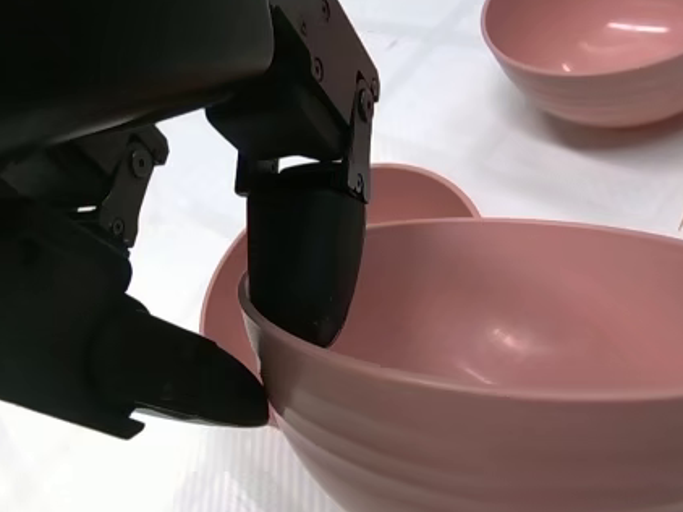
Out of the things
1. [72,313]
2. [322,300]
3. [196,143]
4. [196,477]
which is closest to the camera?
[72,313]

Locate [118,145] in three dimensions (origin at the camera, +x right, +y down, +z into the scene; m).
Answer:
(-0.049, -0.024, 0.137)

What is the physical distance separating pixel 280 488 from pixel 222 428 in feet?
0.164

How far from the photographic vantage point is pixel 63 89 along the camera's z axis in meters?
0.060

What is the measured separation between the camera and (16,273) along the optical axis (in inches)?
3.27

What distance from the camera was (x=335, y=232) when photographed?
0.399 feet

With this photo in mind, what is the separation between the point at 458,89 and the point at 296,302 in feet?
0.935

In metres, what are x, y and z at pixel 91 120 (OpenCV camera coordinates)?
(-0.026, -0.014, 0.065)

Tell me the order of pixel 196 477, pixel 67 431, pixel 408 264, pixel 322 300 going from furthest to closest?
pixel 67 431, pixel 196 477, pixel 408 264, pixel 322 300

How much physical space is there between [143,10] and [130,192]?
80 millimetres

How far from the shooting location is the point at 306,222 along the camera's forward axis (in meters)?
0.120

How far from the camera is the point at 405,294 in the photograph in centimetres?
19.0

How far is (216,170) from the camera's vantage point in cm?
42.8

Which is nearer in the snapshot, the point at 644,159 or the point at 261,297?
the point at 261,297

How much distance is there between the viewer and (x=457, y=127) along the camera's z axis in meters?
0.357

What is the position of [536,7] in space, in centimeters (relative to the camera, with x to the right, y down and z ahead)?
(9.8, -12.6, 32.8)

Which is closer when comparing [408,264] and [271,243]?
[271,243]

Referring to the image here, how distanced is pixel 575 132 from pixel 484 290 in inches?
6.38

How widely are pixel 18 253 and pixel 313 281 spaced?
0.176 feet

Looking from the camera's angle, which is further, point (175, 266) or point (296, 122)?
point (175, 266)

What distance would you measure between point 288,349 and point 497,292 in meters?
0.097

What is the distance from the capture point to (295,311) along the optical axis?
0.399 ft

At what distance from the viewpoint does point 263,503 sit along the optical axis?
26.7 cm
